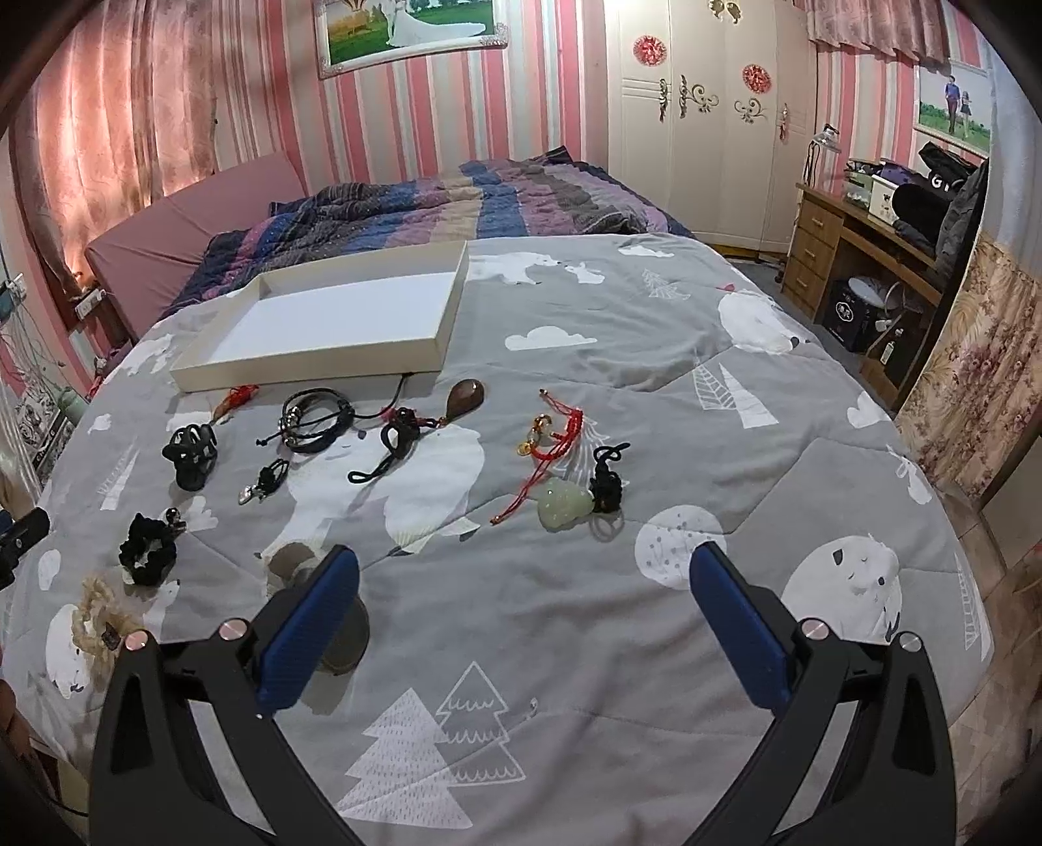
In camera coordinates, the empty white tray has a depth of 32 centimetres.
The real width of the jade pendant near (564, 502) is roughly 3 centimetres.
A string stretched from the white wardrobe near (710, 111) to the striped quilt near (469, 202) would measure 173 centimetres.
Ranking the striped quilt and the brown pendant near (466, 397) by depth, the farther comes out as the striped quilt.
